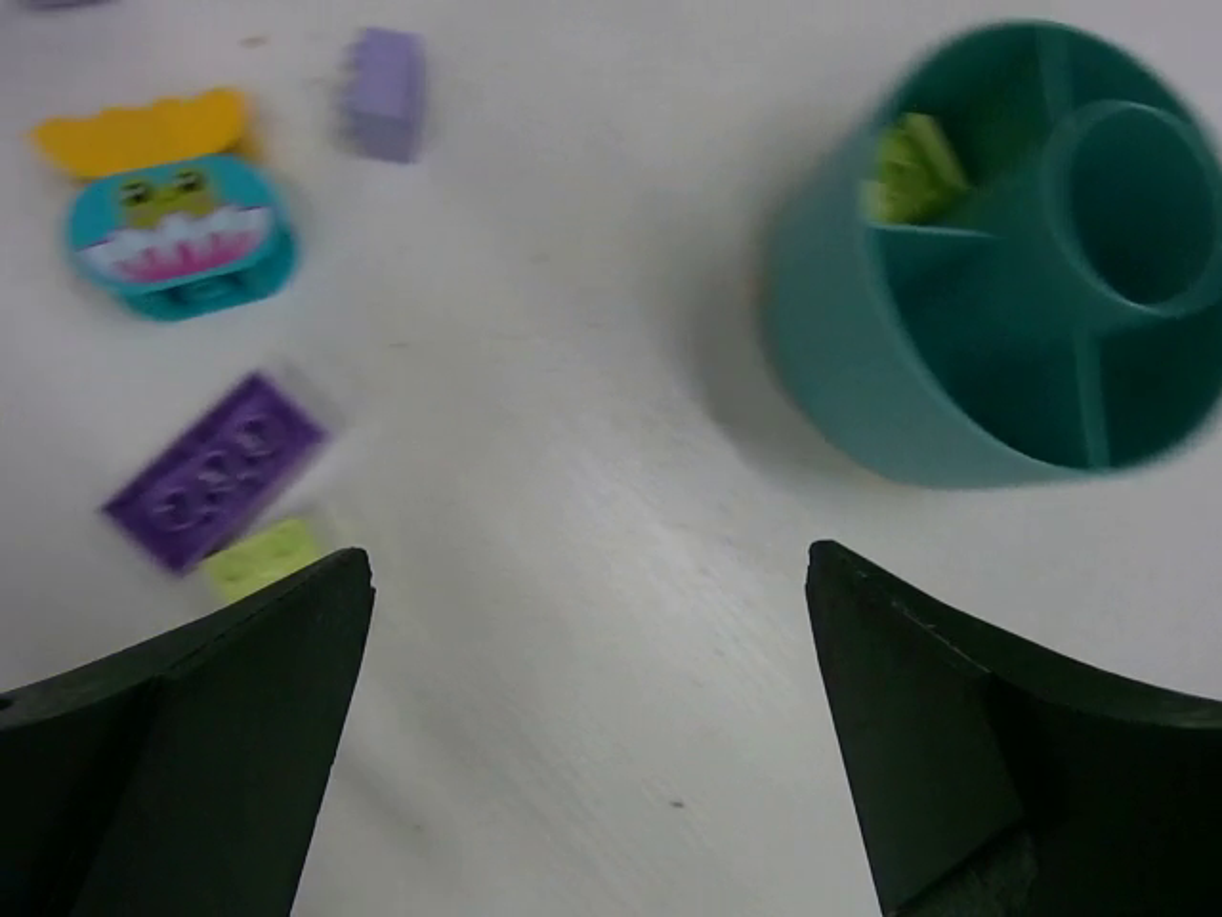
Q1. If something were placed exactly halfway between the pale green square plastic brick @ (256, 562) and the teal cup, would it appear to the right of the pale green square plastic brick @ (256, 562)?
A1. yes

Q2. If the pale green square plastic brick @ (256, 562) is handed over to where the teal cup sits, which way does it travel in the image, right or left?
A2. right

Q3. If this photo were rotated 180 degrees, which would then sit nearer the top edge, the teal cup or the purple brick @ (201, 491)?
A3. the purple brick

